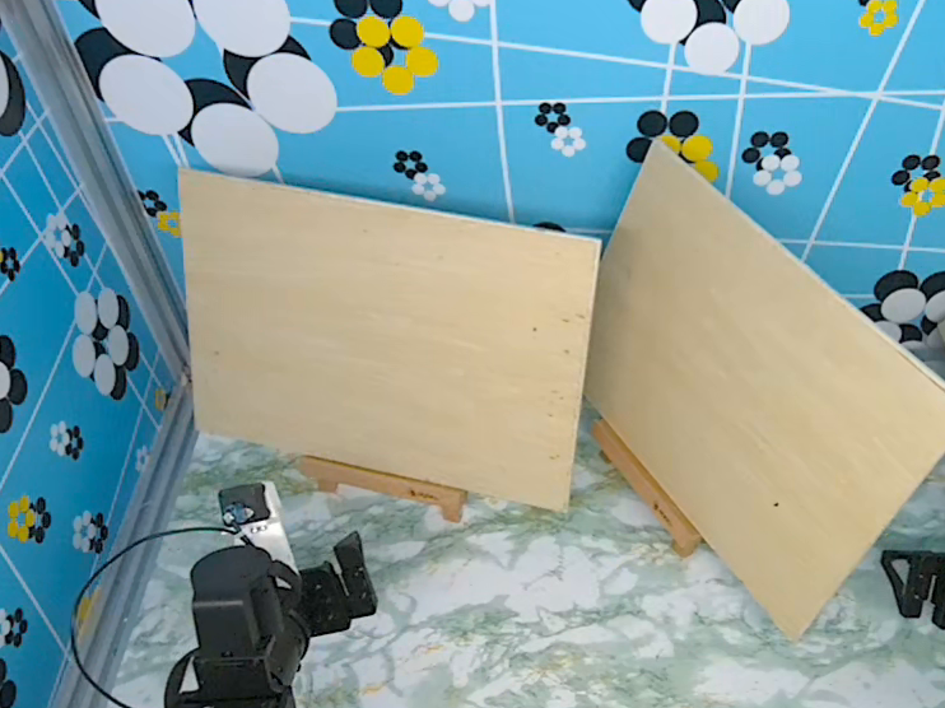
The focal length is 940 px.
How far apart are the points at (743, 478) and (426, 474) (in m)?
0.350
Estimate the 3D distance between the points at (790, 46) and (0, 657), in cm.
97.9
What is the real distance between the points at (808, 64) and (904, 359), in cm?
37.2
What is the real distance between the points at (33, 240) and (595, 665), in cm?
71.2
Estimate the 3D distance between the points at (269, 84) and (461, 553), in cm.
53.8
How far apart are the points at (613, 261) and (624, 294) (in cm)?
4.4
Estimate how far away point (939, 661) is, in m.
0.960
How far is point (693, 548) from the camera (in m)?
1.025
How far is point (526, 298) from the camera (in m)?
0.894
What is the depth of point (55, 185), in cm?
97.0
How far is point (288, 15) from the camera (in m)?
0.928
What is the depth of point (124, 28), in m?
0.929
